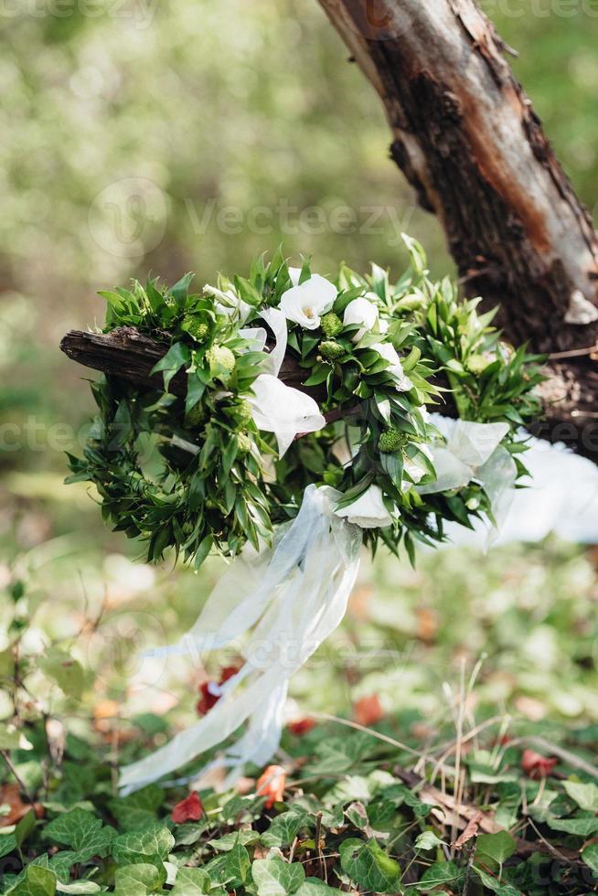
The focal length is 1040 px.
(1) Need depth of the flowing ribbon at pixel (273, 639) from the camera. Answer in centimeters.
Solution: 80.2
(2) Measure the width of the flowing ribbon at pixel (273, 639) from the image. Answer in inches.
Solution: 3.5
